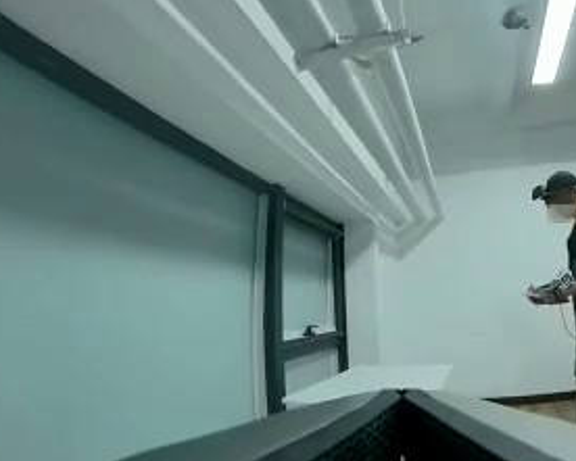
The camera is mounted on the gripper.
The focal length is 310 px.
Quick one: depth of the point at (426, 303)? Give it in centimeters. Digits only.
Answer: 298
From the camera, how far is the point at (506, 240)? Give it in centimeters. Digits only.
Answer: 264
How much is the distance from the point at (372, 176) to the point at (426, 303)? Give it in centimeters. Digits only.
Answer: 166
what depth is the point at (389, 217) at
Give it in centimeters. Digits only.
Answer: 293
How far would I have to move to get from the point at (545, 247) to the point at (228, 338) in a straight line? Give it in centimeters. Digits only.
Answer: 296
